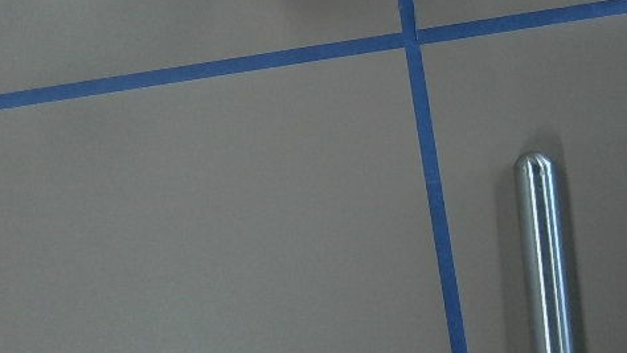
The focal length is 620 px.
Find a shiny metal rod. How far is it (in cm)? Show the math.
Pixel: (548, 286)
Edges: (526, 283), (568, 279)
Span in the image = sqrt((568 - 526)^2 + (283 - 279)^2) = 42 px
True span: about 2.5 cm
Depth = focal length * true span / span in the image = 620 * 2.5 / 42 = 36.9 cm
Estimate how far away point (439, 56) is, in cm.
39.2
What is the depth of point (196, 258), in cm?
39.4
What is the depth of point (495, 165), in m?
0.389
